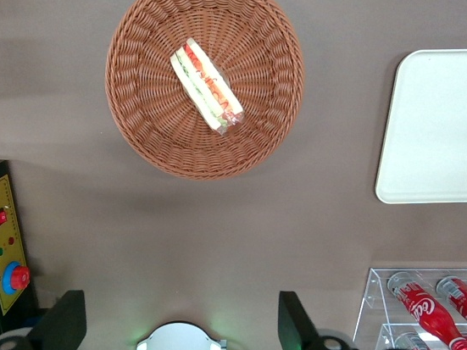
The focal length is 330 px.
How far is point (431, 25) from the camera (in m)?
0.508
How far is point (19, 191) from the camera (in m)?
0.602
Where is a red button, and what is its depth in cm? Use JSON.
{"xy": [21, 273], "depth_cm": 59.6}
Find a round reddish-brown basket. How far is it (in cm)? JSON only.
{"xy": [237, 25], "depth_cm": 49.4}
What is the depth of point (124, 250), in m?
0.653
